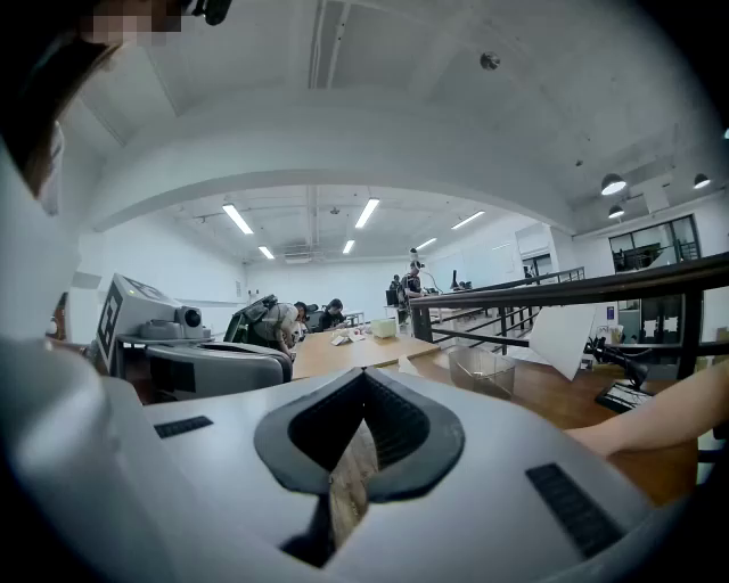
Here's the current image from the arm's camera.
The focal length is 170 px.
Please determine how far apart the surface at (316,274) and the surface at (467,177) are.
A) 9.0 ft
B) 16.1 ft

B)

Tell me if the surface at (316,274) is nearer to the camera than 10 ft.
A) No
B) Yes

A)

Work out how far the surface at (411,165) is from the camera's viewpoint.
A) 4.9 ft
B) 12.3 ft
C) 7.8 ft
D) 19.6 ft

A)

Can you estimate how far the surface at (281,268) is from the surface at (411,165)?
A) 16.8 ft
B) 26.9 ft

A)

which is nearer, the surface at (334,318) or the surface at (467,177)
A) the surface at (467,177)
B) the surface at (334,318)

A)

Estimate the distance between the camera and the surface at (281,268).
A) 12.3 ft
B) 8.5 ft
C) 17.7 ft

C)

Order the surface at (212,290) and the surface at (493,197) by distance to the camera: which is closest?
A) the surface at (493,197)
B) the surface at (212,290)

A)

